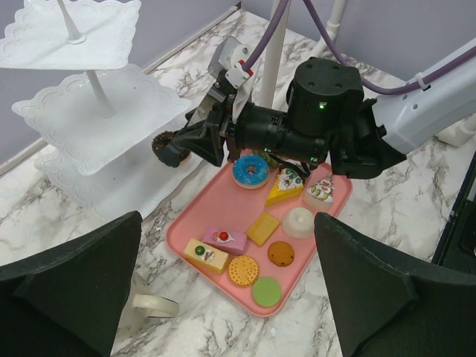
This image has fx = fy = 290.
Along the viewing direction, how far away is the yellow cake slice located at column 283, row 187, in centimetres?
Roughly 50.3 cm
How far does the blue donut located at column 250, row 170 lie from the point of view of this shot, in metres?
Roughly 0.532 m
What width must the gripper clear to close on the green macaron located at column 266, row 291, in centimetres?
Roughly 4.4 cm
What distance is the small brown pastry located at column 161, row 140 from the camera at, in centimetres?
Roughly 48.8 cm
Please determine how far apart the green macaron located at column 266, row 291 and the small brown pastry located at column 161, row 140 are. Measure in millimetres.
Roughly 296 mm
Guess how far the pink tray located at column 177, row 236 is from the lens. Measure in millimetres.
Roughly 488 mm
